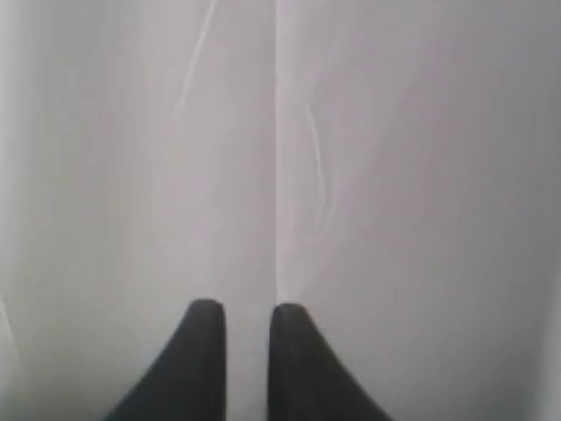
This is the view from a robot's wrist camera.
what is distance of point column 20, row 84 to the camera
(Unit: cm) 49.4 cm.
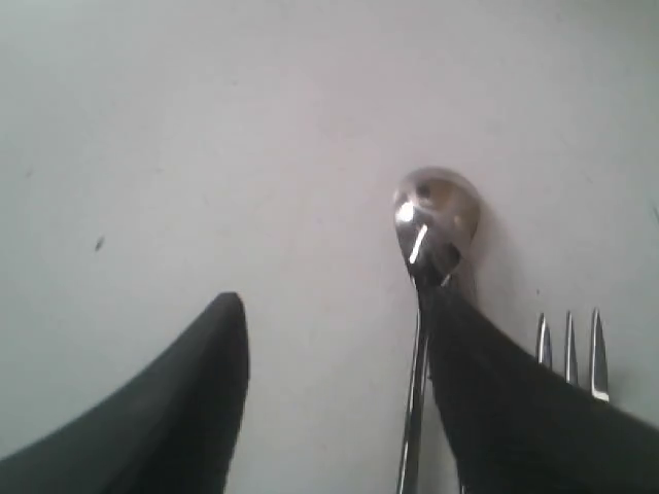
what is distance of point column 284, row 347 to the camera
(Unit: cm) 19.7 cm.
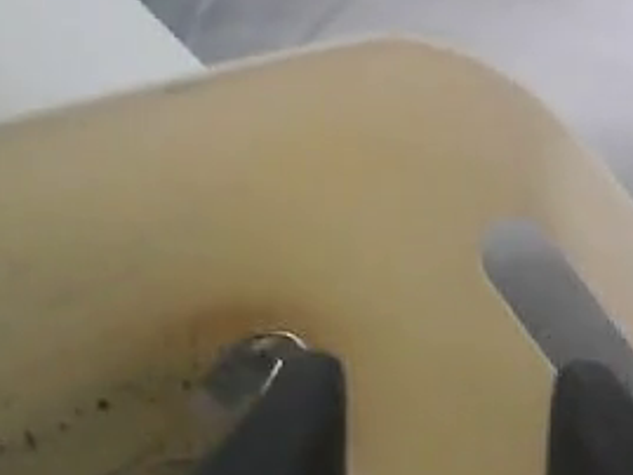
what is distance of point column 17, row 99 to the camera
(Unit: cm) 44.9 cm.
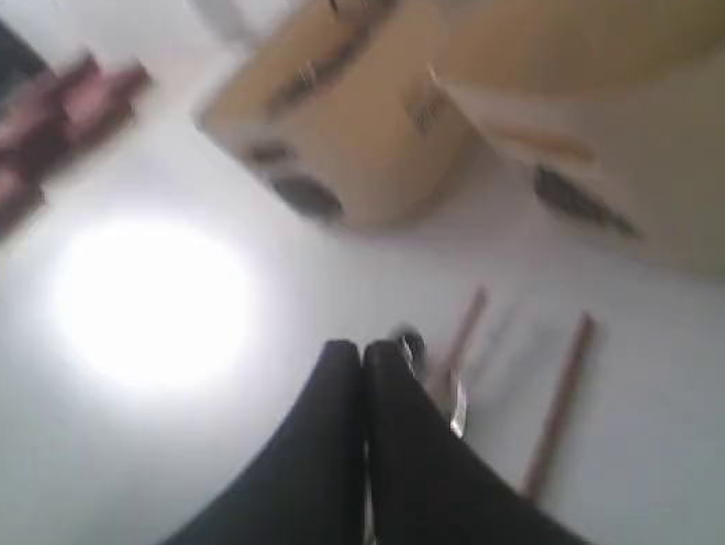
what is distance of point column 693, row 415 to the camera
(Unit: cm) 35.6 cm.
